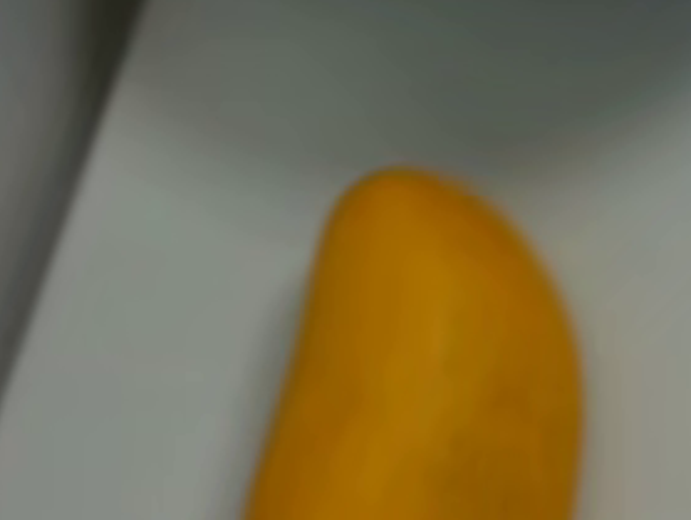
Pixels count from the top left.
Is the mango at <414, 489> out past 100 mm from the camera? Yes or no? yes
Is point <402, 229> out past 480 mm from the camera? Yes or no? no
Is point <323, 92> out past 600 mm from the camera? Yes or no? no
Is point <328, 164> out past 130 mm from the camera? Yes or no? yes
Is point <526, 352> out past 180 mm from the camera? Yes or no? yes
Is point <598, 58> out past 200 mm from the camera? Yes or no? yes
